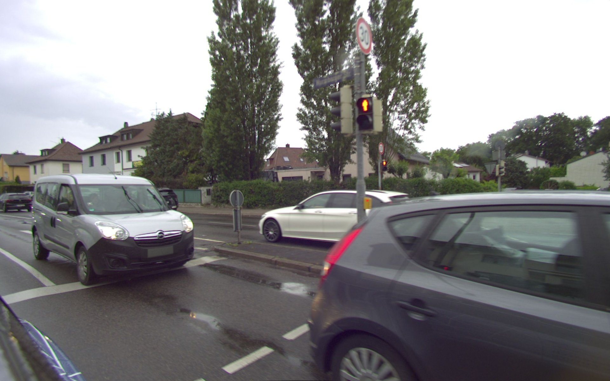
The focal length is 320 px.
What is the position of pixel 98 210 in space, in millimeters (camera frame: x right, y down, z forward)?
(-4063, 419, 6370)

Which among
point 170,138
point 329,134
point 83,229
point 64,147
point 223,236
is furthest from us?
point 64,147

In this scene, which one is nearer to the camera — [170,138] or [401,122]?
[401,122]

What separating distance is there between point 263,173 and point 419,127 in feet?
34.9

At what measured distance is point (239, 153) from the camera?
2132 centimetres

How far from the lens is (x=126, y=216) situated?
536cm

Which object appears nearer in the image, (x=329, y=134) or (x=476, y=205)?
(x=476, y=205)

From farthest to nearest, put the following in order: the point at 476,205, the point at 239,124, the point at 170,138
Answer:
the point at 170,138, the point at 239,124, the point at 476,205

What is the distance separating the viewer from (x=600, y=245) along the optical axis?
7.61ft

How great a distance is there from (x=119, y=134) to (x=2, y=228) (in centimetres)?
3101

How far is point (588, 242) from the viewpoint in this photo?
2385 millimetres

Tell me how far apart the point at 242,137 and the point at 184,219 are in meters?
14.8

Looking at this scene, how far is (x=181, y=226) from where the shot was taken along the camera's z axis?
5.56 metres

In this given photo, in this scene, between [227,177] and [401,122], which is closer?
[401,122]

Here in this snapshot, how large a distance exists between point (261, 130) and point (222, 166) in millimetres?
3563

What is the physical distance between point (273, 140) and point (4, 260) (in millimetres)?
15502

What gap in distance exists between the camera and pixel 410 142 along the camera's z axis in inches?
708

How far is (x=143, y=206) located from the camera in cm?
712

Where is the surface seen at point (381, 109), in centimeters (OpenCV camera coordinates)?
(141, -135, 551)

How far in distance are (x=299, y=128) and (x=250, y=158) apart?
5.03 meters

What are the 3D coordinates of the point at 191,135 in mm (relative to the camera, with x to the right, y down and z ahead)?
(-9116, -4386, 26448)

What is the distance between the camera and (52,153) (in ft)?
187

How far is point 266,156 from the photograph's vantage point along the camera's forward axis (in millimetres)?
21670
